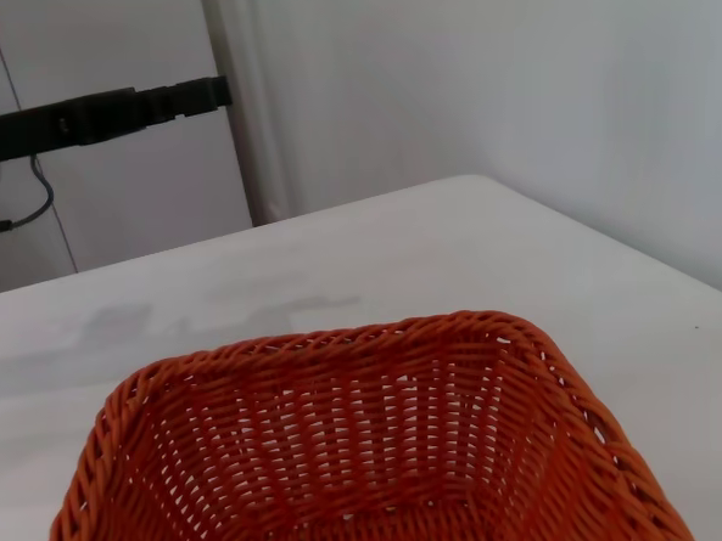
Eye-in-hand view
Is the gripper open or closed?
Can't tell, no gripper fingers are clearly visible
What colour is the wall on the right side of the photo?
White or light grey
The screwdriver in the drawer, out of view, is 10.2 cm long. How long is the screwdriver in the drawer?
The screwdriver in the drawer is 10.2 cm long.
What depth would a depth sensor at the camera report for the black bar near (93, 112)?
roughly 43.2 cm
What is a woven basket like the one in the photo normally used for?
It is normally used for holding or carrying things.
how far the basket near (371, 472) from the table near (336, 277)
roughly 31.9 cm
